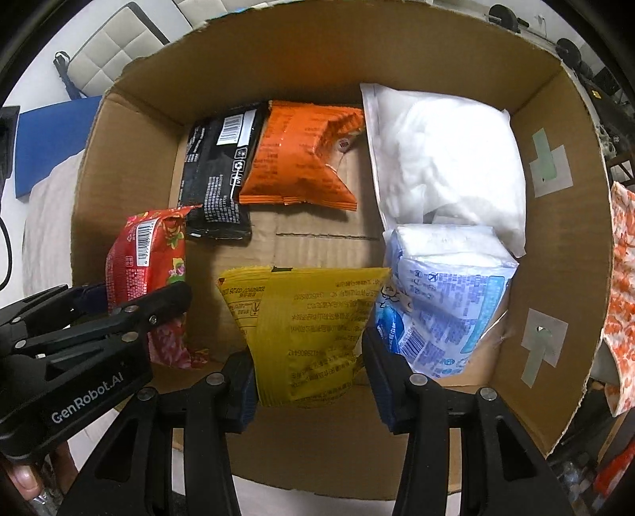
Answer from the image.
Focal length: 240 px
(1) What depth would a depth sensor at the camera report for the open carton at column 131, row 191?
A: 290 mm
B: 160 mm
Solution: B
(2) Looking at this photo, what's the depth of the blue-and-white tissue pack at column 445, row 294?
A: 106 mm
B: 222 mm
C: 51 mm
D: 24 mm
Solution: A
(3) How far does the large white bag at column 449, row 159 lie from the point of view of this shot?
A: 108 mm
B: 237 mm
C: 1148 mm
D: 522 mm
Solution: A
(4) Pixel column 369, row 168 closer than the yellow packet at column 306, row 326?
A: No
B: Yes
Solution: A
(5) Could you work out the distance between pixel column 369, row 168 and the yellow packet at column 306, row 326?
A: 138 mm
B: 293 mm
Solution: A
(6) I'm trying to figure out if pixel column 161, row 285 or pixel column 446, row 397 is closer to the camera. Which?
A: pixel column 161, row 285
B: pixel column 446, row 397
Solution: B
